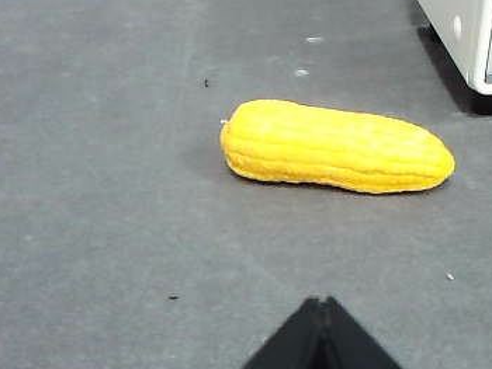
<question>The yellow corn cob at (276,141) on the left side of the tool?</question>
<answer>Yes.</answer>
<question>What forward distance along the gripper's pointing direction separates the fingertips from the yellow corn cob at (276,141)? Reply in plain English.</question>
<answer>Depth-wise, along the approach, the yellow corn cob at (276,141) lies in front of the fingers by 24.0 cm.</answer>
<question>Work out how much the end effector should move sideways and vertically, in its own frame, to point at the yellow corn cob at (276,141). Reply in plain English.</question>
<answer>In gripper coordinates, pointing the fingers straight at the yellow corn cob at (276,141) calls for a shift of 2.6 cm to the left and 2.8 cm down.</answer>
